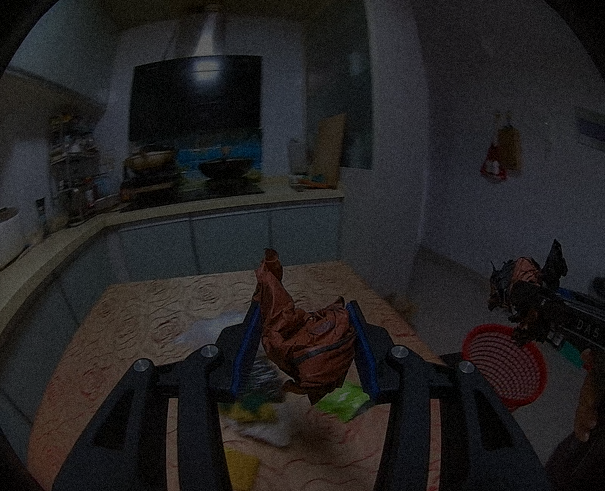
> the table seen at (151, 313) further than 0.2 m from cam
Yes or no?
yes
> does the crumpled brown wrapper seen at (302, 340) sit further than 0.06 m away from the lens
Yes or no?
yes
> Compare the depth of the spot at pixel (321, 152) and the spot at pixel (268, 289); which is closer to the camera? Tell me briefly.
Should be the spot at pixel (268, 289).
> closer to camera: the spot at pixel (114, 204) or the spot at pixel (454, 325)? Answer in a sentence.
The spot at pixel (114, 204) is closer to the camera.
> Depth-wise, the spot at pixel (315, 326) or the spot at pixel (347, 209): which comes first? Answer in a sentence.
The spot at pixel (315, 326) is closest.
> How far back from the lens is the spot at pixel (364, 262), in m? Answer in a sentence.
The spot at pixel (364, 262) sits about 1.08 m away.
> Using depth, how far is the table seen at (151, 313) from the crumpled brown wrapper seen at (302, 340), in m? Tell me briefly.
About 0.43 m.
